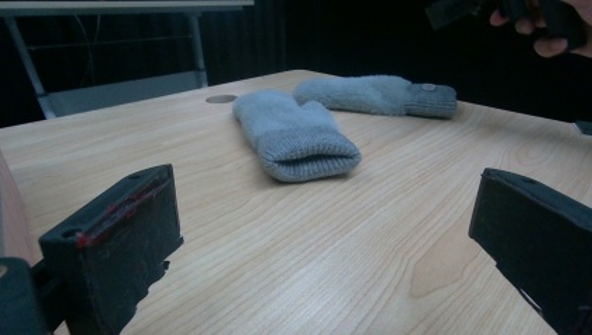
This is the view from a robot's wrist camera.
From the camera, how far is the spot at pixel column 423, row 157, in cm?
29.8 centimeters
From the camera, how far is the spot at pixel column 212, row 176, in cm?
26.7 centimeters
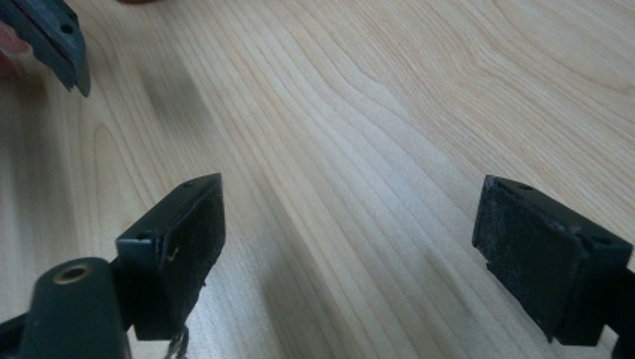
From the camera, how far is the spot at pixel column 26, row 30, in cm?
10.7 centimeters
From the camera, how far is the spot at pixel column 367, row 111, in cm?
15.4 centimeters
